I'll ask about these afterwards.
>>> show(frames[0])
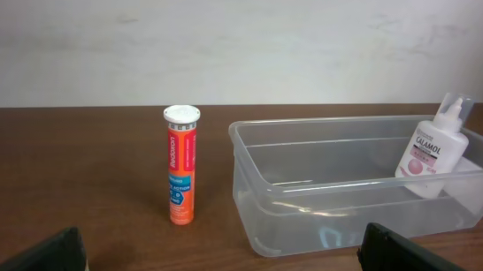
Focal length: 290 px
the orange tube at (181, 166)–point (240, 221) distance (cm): 10.7
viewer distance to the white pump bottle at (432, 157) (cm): 38.8
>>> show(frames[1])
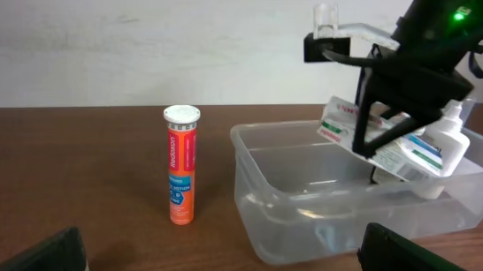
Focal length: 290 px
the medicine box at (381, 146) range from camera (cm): 28.2
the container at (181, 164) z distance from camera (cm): 28.6
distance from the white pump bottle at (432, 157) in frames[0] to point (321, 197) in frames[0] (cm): 22.0
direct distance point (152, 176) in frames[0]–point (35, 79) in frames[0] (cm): 34.5
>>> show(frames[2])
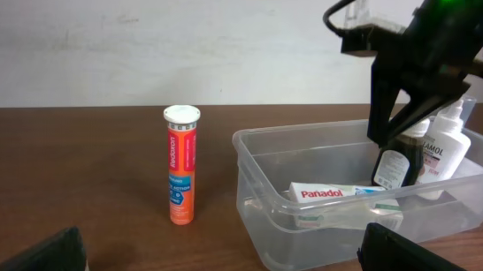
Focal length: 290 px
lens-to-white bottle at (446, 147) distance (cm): 37.6
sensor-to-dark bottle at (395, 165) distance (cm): 38.3
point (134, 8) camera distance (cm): 51.9
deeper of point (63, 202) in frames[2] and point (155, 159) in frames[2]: point (155, 159) in frames[2]
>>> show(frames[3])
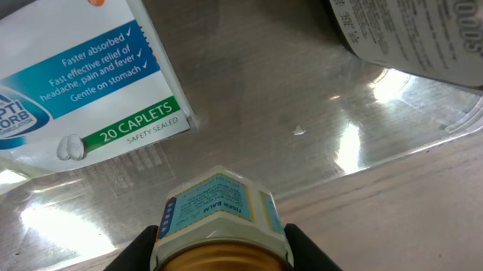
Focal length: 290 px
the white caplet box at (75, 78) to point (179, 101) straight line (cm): 2.8
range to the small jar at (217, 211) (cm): 7.9
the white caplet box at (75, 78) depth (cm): 7.3
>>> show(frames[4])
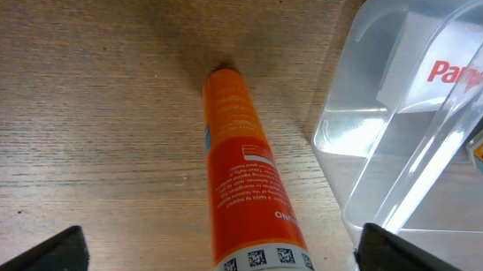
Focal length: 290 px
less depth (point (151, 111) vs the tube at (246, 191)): tube at (246, 191)
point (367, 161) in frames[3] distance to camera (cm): 15.4
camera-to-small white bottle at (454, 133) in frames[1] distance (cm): 37.6
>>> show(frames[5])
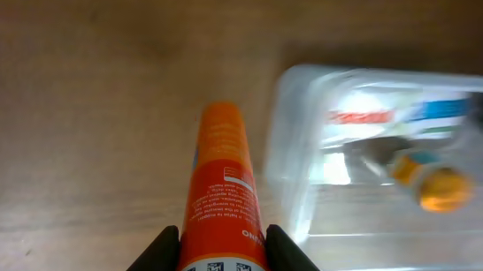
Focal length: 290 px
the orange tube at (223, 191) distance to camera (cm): 9.7
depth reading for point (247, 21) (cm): 21.9
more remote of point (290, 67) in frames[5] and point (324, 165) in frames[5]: point (324, 165) in frames[5]
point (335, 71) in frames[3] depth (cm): 12.9
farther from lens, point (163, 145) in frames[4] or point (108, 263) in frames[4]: point (108, 263) in frames[4]
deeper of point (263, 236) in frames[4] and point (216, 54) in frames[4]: point (216, 54) in frames[4]
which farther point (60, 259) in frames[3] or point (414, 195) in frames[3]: point (414, 195) in frames[3]
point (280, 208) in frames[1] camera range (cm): 25.0
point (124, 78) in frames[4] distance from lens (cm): 17.1
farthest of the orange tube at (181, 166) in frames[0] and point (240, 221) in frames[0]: point (240, 221) in frames[0]
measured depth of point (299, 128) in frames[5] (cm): 26.1
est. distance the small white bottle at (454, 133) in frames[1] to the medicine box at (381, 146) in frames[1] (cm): 16.6
